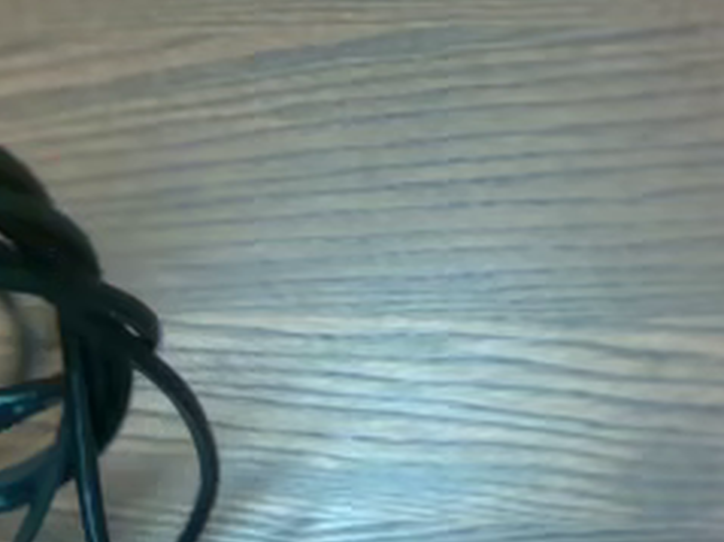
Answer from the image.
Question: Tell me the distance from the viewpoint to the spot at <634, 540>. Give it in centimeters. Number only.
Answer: 33.8

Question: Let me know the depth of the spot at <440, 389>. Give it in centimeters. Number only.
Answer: 35.4

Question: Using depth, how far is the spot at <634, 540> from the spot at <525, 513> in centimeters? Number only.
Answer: 3.6

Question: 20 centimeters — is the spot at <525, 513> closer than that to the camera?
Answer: no

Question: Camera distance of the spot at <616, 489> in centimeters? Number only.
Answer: 34.4

